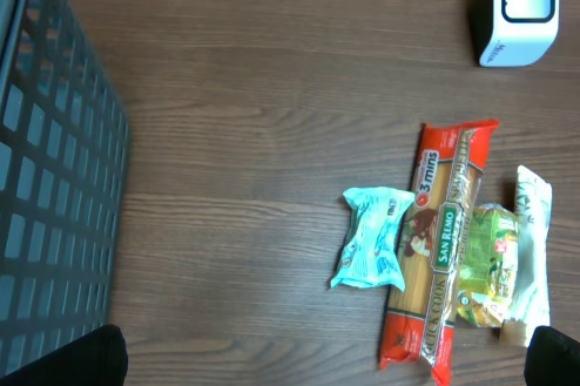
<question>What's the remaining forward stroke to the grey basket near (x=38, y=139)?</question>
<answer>165mm.</answer>
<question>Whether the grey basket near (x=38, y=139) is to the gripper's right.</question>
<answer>No.</answer>
